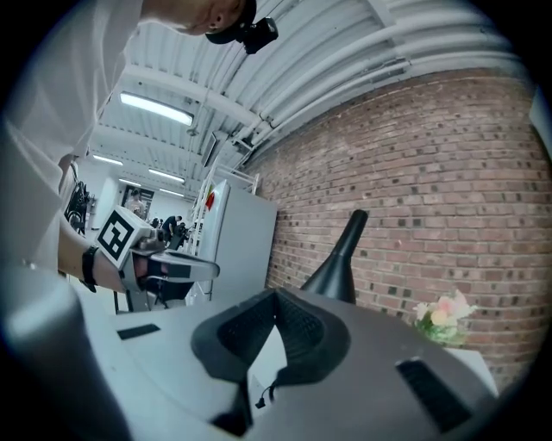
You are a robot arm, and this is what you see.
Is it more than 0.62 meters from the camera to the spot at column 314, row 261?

yes

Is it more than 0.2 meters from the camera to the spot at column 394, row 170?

yes

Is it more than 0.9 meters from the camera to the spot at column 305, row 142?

yes

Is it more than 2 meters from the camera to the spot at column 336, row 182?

no

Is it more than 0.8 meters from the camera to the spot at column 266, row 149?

yes

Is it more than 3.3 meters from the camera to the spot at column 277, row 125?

no

